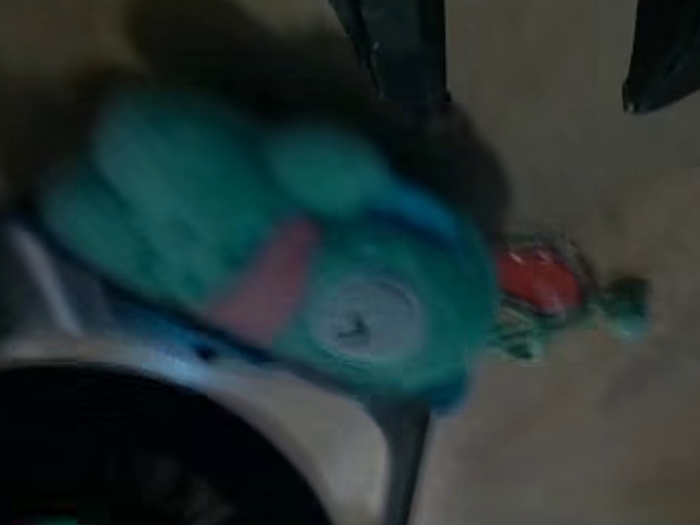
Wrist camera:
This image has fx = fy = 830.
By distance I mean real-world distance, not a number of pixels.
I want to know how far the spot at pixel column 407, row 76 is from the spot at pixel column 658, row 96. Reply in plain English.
Best guess: 3.1 centimetres.
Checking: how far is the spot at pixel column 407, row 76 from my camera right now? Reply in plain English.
The depth is 9.2 centimetres.
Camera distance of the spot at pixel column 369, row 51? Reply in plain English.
I'd say 8.9 centimetres.
